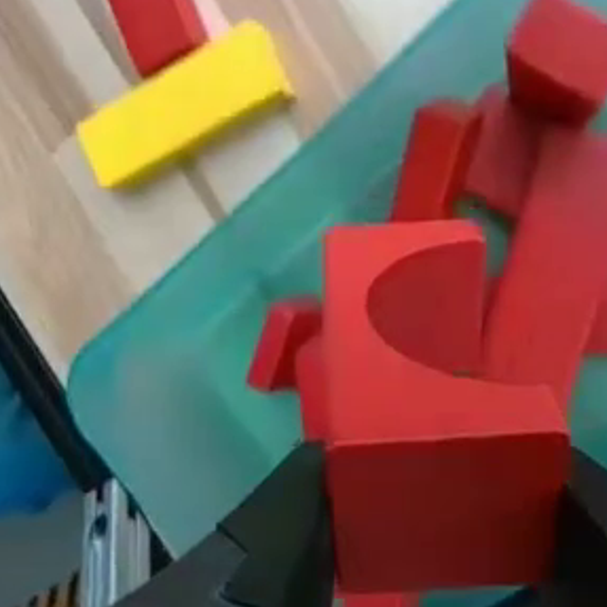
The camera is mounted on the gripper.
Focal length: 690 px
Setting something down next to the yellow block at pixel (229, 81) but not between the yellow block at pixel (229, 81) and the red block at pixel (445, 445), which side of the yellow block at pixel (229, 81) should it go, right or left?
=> left
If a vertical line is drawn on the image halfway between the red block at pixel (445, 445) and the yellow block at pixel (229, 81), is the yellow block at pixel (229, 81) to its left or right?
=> left
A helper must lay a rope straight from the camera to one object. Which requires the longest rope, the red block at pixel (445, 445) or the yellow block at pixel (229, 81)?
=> the yellow block
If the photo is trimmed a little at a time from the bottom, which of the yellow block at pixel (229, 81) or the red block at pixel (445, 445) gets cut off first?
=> the red block
